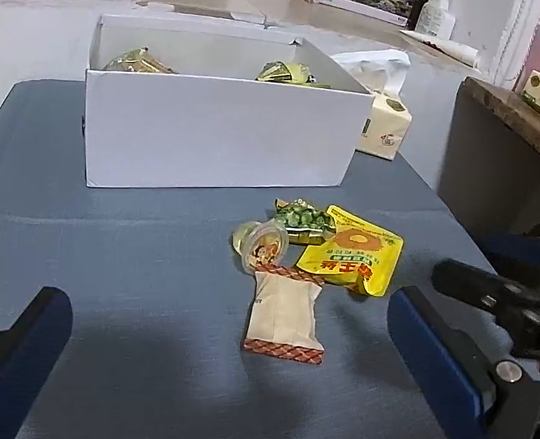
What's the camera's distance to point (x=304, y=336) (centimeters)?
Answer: 26.8
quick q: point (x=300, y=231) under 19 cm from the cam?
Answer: nope
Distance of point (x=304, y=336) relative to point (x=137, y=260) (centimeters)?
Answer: 14.2
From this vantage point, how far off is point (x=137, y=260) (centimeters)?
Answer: 29.4
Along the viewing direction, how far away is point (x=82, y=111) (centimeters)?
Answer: 43.7
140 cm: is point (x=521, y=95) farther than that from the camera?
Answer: nope
